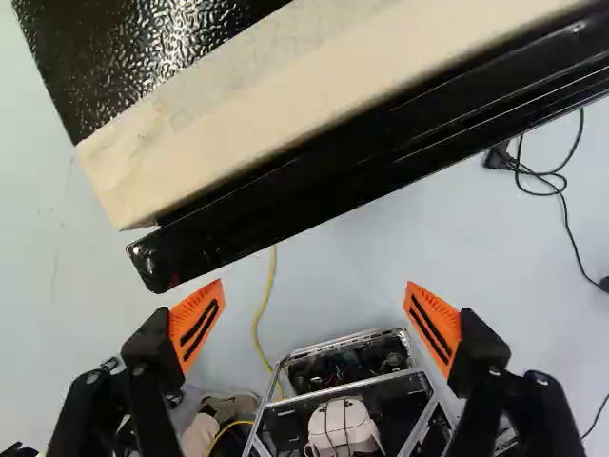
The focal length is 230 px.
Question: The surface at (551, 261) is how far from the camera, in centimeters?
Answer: 86.4

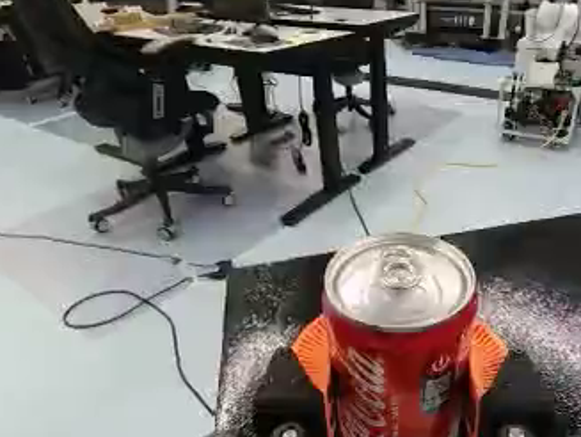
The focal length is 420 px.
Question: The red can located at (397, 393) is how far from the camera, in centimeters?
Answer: 14.4

